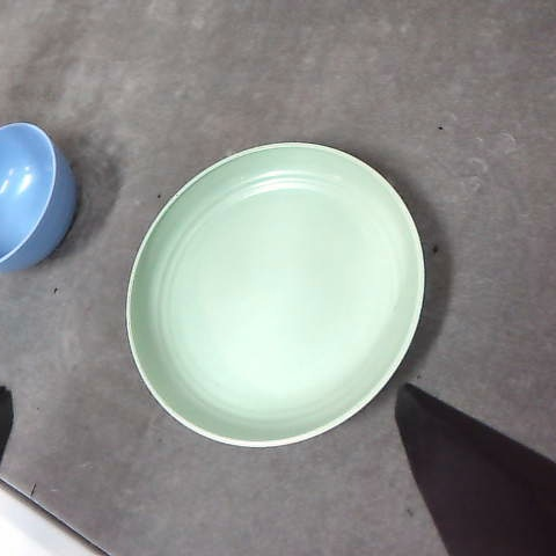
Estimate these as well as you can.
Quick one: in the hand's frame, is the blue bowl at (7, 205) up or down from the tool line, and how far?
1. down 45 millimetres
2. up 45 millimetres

1

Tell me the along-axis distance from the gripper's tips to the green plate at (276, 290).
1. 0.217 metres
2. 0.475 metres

1

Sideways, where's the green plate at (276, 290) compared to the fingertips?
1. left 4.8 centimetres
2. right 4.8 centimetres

2

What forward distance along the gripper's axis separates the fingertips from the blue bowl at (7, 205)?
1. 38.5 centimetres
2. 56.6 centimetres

1

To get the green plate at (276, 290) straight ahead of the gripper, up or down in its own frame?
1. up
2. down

2

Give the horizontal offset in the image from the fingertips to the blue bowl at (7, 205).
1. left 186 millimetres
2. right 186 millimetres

1

